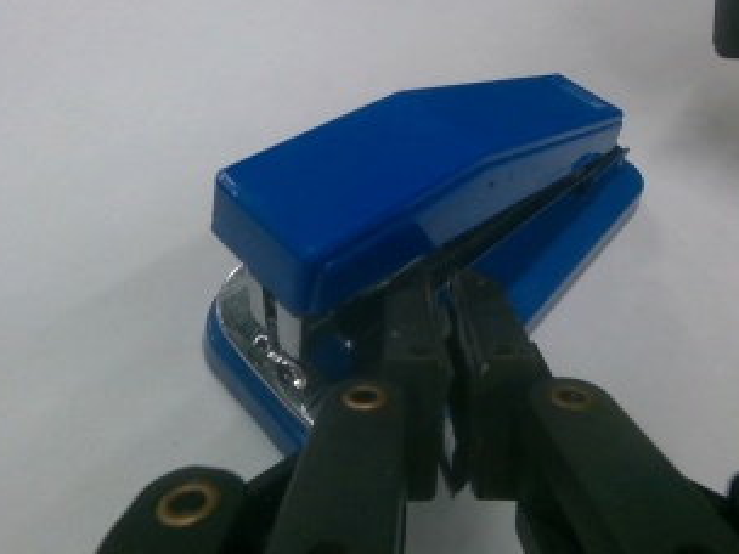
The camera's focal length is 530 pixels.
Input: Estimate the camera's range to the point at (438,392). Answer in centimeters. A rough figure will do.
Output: The estimated depth of the point at (438,392) from the camera is 7 centimeters.
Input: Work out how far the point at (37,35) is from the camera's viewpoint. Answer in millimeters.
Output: The camera sees the point at (37,35) at a depth of 196 millimeters.
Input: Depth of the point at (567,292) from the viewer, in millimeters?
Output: The point at (567,292) is at a depth of 145 millimeters.
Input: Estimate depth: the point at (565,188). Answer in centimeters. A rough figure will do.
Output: The camera sees the point at (565,188) at a depth of 14 centimeters.
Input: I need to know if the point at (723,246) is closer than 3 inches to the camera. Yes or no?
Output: No
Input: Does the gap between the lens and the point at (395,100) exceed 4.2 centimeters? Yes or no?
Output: Yes
